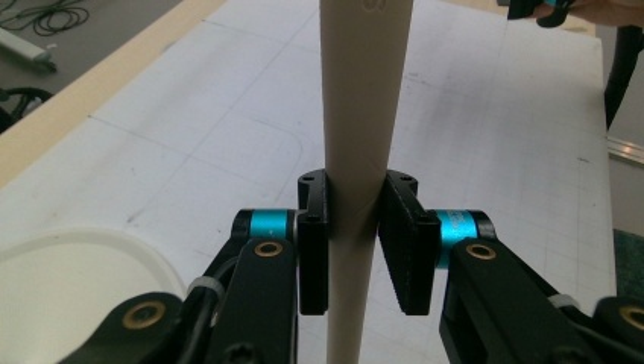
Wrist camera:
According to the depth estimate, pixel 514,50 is 0.421 m from the camera.
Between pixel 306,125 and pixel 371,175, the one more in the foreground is pixel 371,175.
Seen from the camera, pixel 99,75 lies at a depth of 0.388 m.
